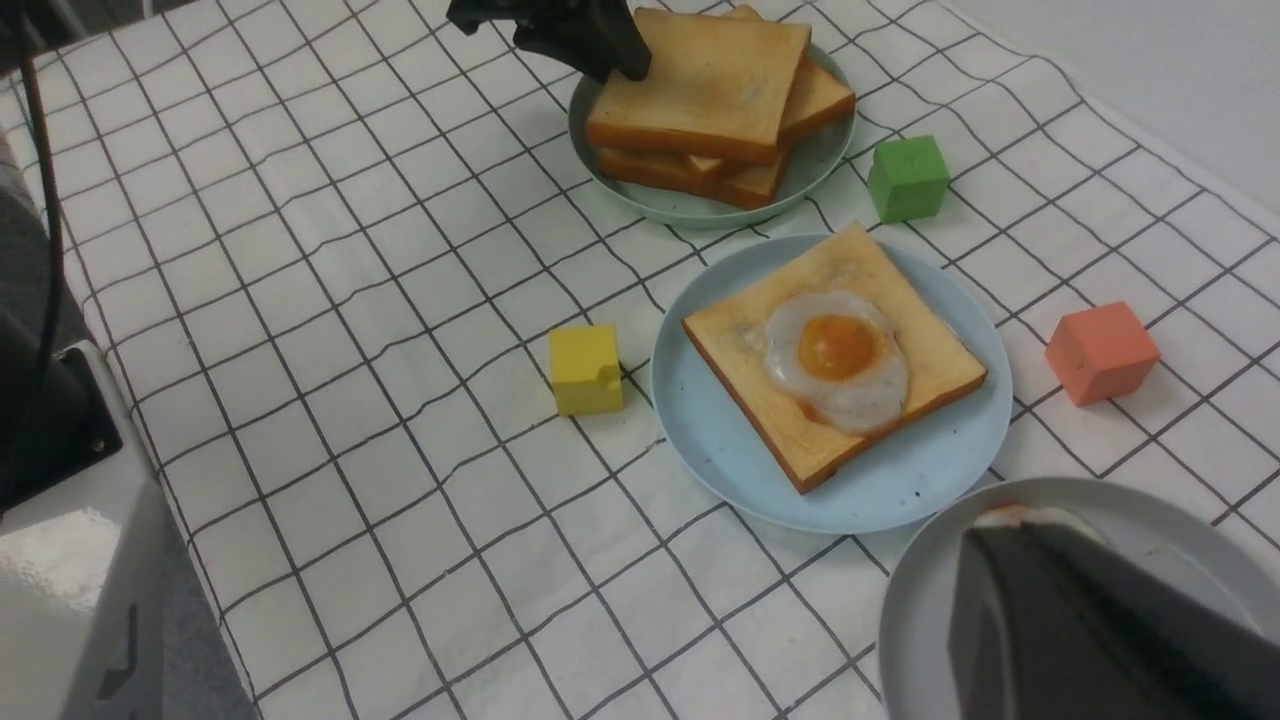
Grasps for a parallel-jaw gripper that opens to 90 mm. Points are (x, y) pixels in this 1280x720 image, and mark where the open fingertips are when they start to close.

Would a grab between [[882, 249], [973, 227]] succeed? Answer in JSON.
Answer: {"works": false, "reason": "misses"}

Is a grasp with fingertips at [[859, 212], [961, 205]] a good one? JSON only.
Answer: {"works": true}

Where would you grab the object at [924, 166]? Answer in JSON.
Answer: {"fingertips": [[846, 161], [958, 235]]}

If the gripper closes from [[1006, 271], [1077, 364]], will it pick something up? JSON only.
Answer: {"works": false, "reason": "finger_hits_object"}

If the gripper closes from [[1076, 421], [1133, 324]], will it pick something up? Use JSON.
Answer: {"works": true}

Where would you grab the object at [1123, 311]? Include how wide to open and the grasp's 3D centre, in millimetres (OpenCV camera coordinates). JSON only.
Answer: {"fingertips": [[1042, 326], [1145, 405]], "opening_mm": 65, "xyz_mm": [229, -6, 483]}

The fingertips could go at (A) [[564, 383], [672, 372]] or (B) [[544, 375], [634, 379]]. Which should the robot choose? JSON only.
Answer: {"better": "B", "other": "finger_hits_object"}

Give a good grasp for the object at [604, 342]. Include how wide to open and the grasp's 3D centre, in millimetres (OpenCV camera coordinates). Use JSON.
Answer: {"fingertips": [[538, 383], [640, 375]], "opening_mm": 56, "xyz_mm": [-38, 2, 497]}

